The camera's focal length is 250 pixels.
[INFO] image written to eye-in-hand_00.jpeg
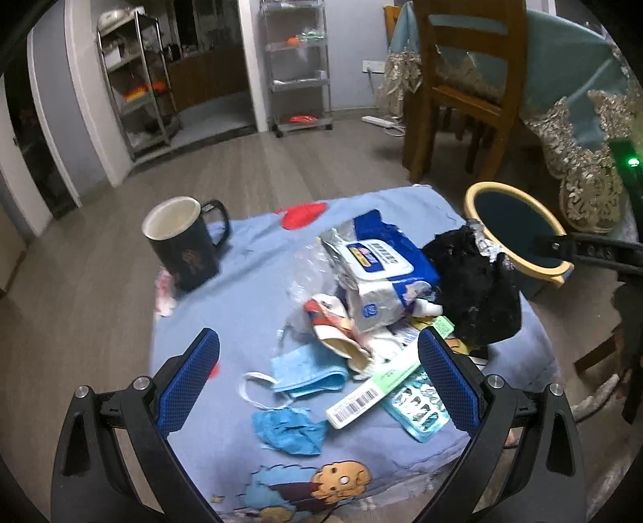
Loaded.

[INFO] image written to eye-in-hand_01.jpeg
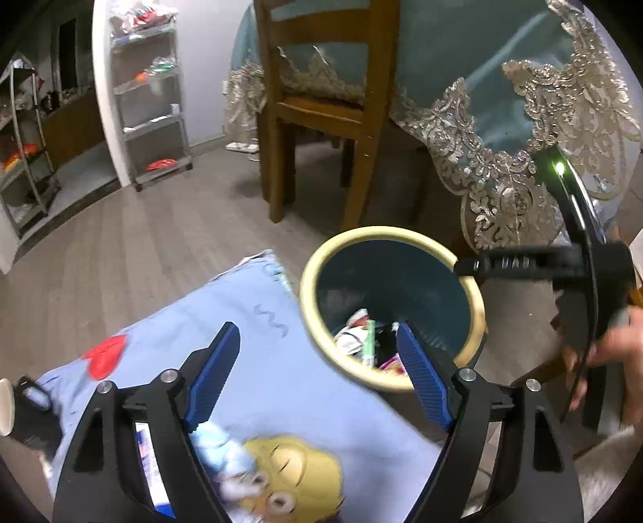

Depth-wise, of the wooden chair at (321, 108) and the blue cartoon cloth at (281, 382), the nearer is the blue cartoon cloth.
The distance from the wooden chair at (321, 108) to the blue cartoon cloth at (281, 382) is 52.5 cm.
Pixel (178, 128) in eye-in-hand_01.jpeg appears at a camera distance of 104.3 cm.
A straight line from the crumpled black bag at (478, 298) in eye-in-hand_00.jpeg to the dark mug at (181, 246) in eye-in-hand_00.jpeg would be 33.9 cm long.
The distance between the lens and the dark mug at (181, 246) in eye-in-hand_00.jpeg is 26.2 cm.
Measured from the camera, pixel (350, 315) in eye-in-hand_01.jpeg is 50.9 cm away.
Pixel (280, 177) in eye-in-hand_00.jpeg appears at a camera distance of 98.0 cm.
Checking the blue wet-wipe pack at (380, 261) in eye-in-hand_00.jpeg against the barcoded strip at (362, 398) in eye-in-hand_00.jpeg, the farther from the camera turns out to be the blue wet-wipe pack.
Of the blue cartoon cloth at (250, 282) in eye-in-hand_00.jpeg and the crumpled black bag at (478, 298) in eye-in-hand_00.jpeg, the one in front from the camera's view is the crumpled black bag.
